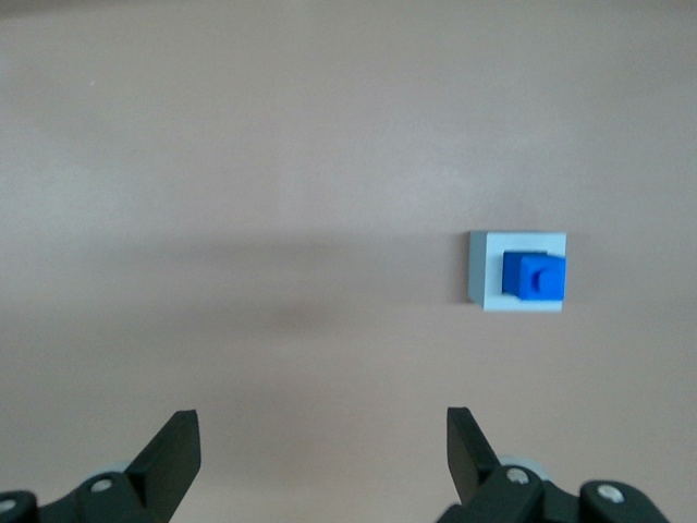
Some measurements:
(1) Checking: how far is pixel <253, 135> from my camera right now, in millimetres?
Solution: Approx. 554 mm.
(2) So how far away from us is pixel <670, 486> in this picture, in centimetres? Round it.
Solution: Approx. 59 cm.
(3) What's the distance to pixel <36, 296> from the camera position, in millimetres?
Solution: Approx. 585 mm.
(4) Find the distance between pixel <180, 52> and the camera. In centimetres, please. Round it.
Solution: Approx. 54 cm.
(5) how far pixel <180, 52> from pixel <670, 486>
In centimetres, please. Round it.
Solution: Approx. 90 cm.
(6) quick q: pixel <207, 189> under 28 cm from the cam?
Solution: No.
